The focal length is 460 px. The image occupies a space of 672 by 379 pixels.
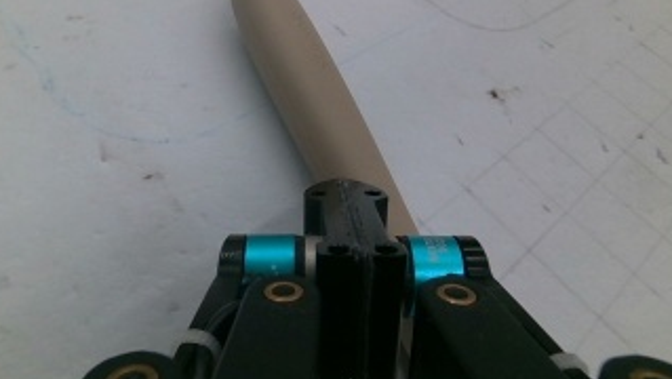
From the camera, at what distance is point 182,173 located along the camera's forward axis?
0.12m

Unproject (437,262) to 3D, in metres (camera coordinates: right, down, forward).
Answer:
(0.017, 0.012, 0.079)

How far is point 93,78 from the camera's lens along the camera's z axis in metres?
0.13

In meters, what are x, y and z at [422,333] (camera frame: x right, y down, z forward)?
(0.013, 0.022, 0.069)

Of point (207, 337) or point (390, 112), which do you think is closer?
point (207, 337)

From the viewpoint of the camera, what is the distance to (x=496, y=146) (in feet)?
0.48

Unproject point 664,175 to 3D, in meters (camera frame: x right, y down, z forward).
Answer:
(0.106, -0.004, 0.157)

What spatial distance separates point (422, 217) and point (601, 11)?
0.463ft

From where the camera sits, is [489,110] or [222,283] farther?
[489,110]

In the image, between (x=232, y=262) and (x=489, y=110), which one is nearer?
(x=232, y=262)

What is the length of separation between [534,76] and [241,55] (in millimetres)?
104

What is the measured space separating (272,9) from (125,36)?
52 millimetres

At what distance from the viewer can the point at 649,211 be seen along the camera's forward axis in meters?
0.15

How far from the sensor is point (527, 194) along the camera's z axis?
0.459ft

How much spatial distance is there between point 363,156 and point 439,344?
1.90 inches

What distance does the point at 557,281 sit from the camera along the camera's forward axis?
126 mm

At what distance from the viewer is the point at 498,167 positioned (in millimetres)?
143

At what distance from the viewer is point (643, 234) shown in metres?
0.14

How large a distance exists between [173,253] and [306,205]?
3.8 cm

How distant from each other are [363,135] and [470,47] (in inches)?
3.46

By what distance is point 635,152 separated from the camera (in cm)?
16.0

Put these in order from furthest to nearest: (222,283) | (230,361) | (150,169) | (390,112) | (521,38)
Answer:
(521,38), (390,112), (150,169), (222,283), (230,361)

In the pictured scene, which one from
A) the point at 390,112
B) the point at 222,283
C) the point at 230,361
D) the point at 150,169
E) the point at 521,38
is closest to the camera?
the point at 230,361
